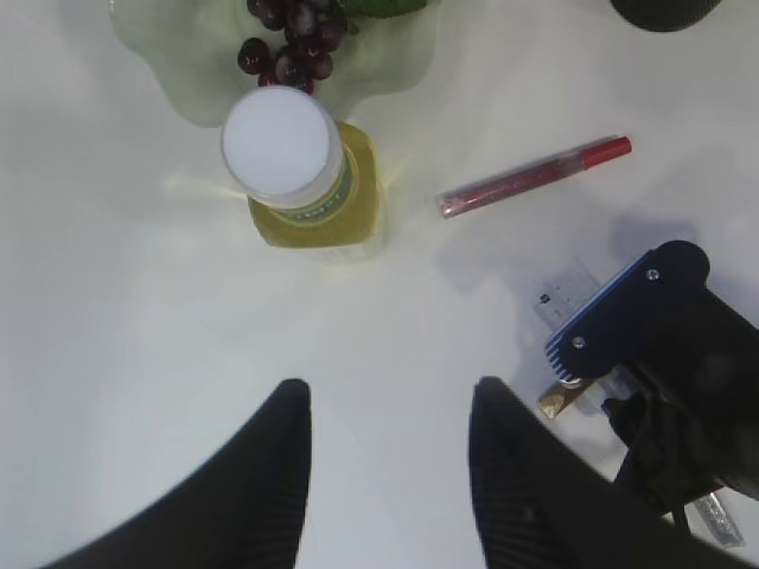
To aim the arm at the plate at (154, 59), jog it 14.1 centimeters to the left and 6.1 centimeters up.
The Euclidean distance from the gripper fingertips to the grape is 31.6 centimeters.
Measured sideways from the fingers, the position of the bottle is 3.1 centimeters to the left.
The fingertips would come level with the bottle after a forward move of 9.5 centimeters.
The lateral offset of the red glue tube from the gripper fingertips is 9.8 centimeters to the right.
